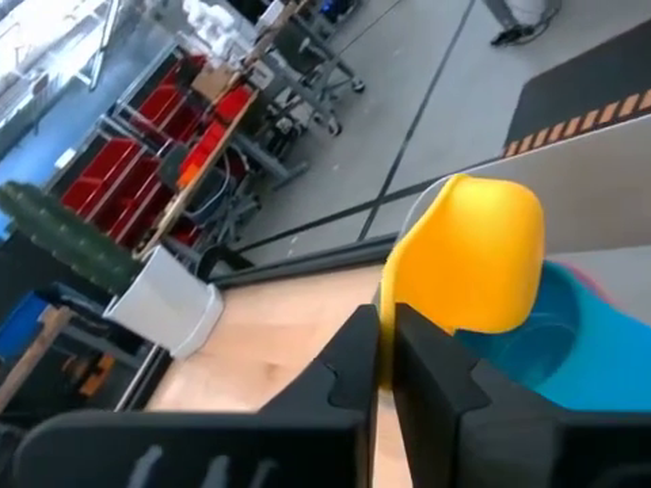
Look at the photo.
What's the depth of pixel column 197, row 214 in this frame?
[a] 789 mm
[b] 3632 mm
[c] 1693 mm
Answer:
b
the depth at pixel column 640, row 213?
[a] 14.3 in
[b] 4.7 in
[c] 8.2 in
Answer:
c
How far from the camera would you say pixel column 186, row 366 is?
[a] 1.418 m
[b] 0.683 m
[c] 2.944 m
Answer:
b
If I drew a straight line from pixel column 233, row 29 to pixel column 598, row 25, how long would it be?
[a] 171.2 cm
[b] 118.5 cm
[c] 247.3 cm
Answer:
c
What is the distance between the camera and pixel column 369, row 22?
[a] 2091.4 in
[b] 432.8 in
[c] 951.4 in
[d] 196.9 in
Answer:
d
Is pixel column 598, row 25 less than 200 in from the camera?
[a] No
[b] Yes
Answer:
b
